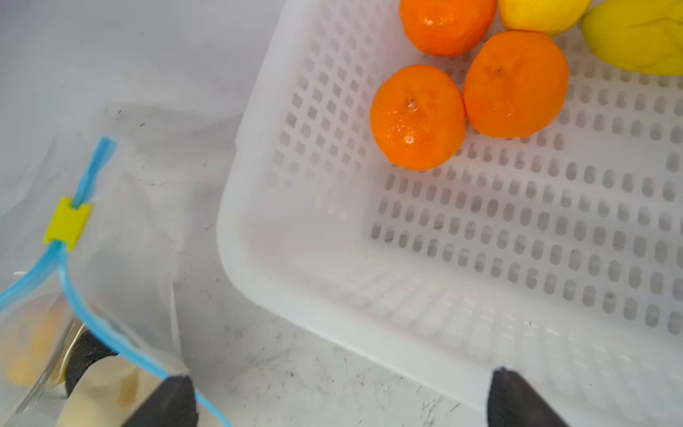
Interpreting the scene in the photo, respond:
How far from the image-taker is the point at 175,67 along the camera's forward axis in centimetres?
38.3

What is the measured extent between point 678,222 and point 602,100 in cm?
7.5

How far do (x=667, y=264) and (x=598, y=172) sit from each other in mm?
55

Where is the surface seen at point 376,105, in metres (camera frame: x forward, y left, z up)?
(0.253, -0.021, 0.063)

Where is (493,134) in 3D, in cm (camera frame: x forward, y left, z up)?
(24.6, -9.0, 4.5)

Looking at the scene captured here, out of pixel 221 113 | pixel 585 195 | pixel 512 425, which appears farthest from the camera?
pixel 221 113

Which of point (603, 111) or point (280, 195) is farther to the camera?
point (603, 111)

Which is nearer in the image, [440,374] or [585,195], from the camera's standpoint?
[440,374]

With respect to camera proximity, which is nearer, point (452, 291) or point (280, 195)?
point (280, 195)

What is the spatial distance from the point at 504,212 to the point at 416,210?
5.3 cm

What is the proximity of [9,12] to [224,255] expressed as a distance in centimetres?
53.8

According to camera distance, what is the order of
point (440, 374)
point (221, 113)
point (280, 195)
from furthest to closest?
point (221, 113) > point (280, 195) > point (440, 374)

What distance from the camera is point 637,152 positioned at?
24.1 centimetres

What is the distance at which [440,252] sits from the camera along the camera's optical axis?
268mm

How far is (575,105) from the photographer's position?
0.256 m

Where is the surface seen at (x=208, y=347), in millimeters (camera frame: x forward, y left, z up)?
(313, 95, -87)

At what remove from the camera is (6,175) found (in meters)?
0.430

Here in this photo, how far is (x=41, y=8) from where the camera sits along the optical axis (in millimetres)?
478

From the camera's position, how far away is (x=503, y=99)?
0.230m

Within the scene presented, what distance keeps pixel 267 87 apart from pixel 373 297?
0.112m

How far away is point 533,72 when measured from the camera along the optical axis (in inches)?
8.84

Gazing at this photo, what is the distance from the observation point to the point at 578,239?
245 millimetres

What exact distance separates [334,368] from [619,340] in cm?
16.0
